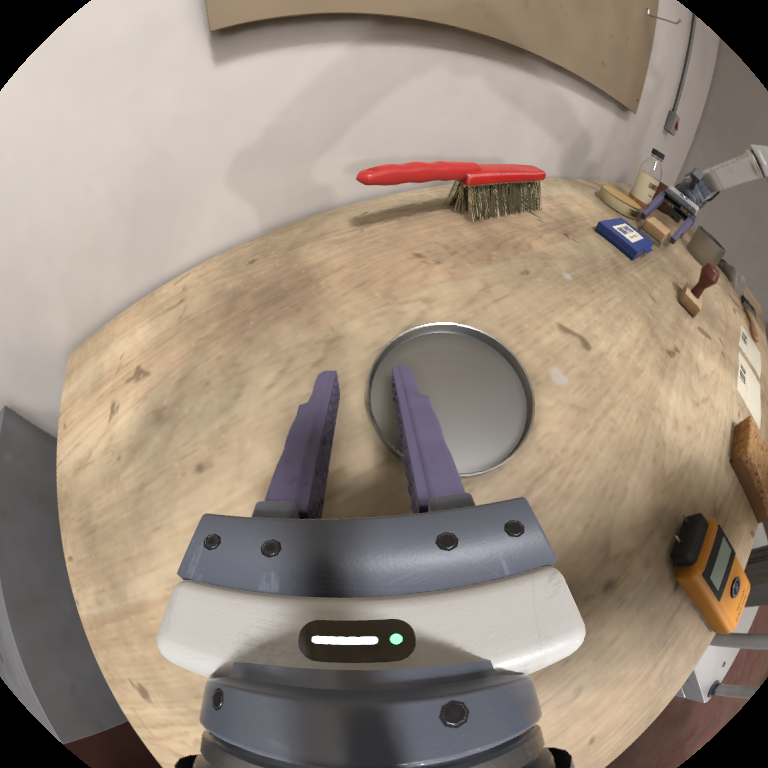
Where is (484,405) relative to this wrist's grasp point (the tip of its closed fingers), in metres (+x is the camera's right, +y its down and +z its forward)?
(0.074, 0.015, 0.007)

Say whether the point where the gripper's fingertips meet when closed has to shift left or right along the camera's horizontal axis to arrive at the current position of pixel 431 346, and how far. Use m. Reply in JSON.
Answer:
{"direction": "right", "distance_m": 0.044}

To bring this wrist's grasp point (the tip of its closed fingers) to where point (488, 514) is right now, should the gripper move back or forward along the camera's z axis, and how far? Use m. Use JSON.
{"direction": "back", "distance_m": 0.110}

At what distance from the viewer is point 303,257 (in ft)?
0.84

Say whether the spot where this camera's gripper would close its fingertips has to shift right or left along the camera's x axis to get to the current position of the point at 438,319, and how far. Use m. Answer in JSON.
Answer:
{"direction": "right", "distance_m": 0.052}

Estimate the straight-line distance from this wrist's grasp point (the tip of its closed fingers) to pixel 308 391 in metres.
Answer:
0.04

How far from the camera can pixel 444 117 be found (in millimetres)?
260

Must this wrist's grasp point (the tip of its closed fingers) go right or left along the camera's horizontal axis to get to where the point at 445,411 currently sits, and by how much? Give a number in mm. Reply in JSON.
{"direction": "right", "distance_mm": 48}

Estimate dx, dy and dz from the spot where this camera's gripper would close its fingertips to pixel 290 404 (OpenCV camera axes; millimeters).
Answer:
(-49, 15, 10)

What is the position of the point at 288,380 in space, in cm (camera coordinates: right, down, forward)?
(-6.4, -0.2, 18.7)

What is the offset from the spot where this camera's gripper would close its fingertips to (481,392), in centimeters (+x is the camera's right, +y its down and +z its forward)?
(7.3, 0.7, 1.1)

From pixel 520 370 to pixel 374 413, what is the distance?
101mm

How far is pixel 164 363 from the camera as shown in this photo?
0.20m

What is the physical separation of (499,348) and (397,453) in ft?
0.34

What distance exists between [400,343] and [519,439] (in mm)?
101

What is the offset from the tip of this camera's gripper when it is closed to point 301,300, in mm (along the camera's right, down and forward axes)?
(-57, -67, 57)

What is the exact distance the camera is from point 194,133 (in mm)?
156

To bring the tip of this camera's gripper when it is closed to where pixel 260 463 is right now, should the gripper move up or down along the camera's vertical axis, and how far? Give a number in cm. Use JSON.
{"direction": "down", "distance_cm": 4.9}

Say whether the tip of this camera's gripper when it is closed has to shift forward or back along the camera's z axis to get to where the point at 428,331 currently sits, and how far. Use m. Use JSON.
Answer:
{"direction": "forward", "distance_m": 0.034}

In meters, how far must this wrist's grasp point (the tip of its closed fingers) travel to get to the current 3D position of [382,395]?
0.02
